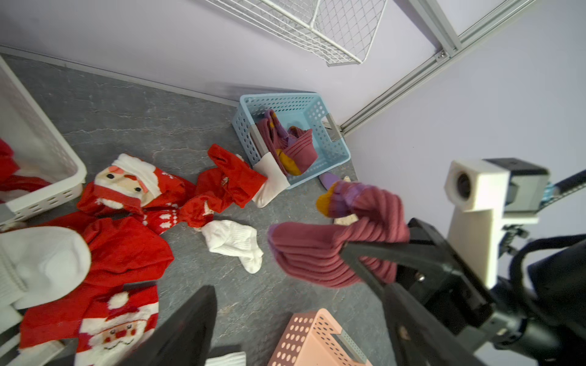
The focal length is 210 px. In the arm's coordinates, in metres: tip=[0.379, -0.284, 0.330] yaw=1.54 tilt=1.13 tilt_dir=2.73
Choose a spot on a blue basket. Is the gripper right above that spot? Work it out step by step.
Blue basket: at (247, 127)
Going straight down, the gripper lands at: (168, 305)
Offset right in the picture: about 0.057 m
Offset up in the picture: about 0.315 m
Picture right, in the arm's axes = (cos(yaw), sin(yaw)) = (cos(1.54), sin(1.54)) = (0.031, 1.000)
Picture up, in the arm's axes = (-sin(yaw), cos(yaw)) = (-1.000, 0.031)
Move = offset right * picture right + offset up * picture up = 0.057 * (0.031, 1.000) + 0.315 * (-1.000, 0.031) = (-0.313, 0.067) m
Target = tip + move = (0.379, -0.284) + (-0.313, 0.067) = (0.066, -0.217) m
Distance to move = sqrt((-0.313)^2 + 0.067^2) = 0.320 m
Lined up (within 0.02 m)? 0.320 >= 0.02, so no
